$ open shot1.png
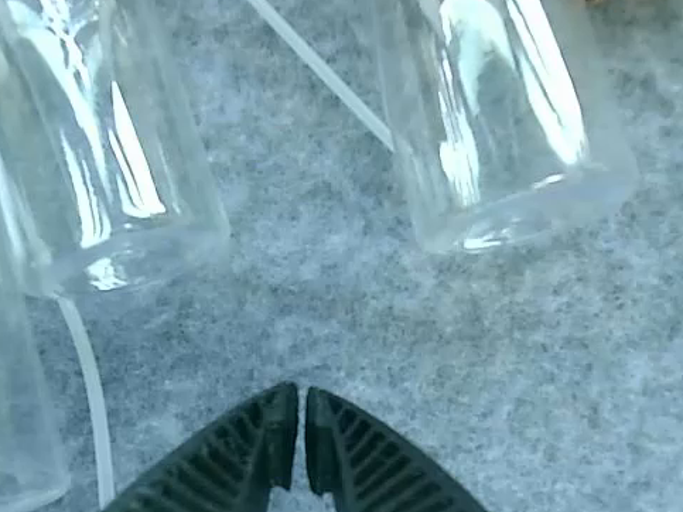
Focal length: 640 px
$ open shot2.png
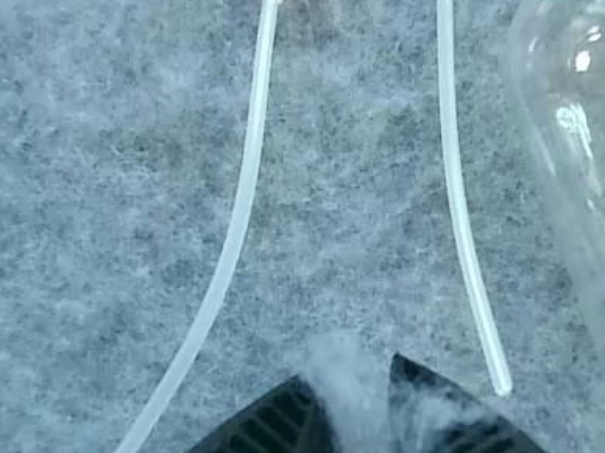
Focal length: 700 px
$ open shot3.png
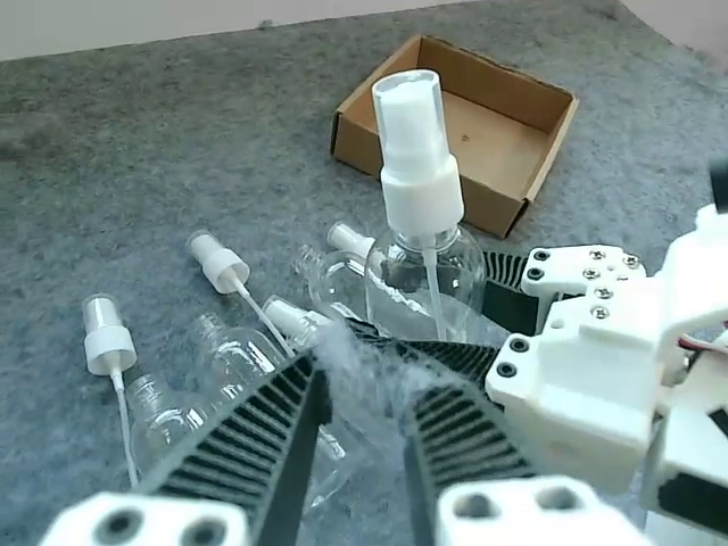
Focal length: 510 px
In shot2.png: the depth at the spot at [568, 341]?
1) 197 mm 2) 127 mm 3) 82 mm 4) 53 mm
2
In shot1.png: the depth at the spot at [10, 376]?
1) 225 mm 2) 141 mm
2
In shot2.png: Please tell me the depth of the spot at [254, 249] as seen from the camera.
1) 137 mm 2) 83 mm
1
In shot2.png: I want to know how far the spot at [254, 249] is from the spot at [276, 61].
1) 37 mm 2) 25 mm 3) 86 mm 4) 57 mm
1
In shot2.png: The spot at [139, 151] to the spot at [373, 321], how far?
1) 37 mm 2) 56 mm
2
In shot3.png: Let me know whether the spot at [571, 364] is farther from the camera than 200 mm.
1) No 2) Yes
1
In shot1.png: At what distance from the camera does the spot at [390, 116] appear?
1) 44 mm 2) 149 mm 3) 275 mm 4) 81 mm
2
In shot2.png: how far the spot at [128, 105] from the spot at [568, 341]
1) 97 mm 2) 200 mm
1
